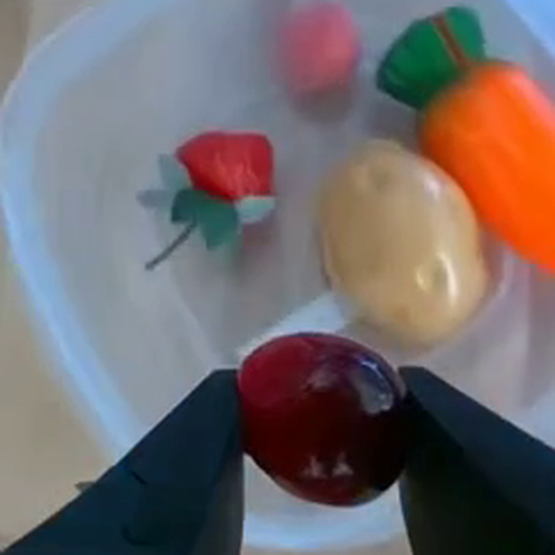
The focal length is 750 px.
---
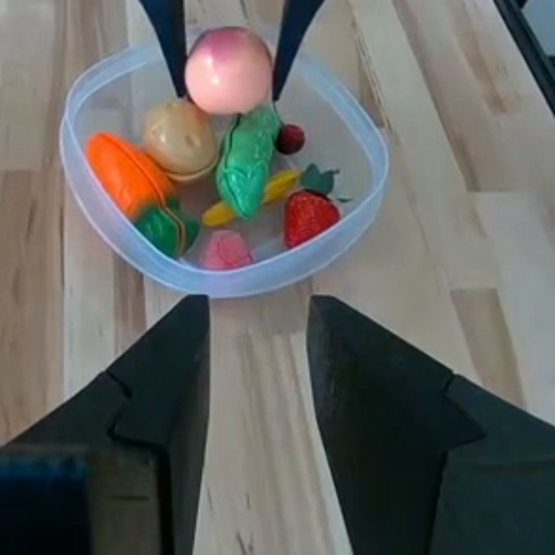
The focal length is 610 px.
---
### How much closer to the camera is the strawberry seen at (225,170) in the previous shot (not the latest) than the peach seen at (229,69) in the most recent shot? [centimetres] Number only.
10.5

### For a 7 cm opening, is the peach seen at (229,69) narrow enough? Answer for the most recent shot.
Yes

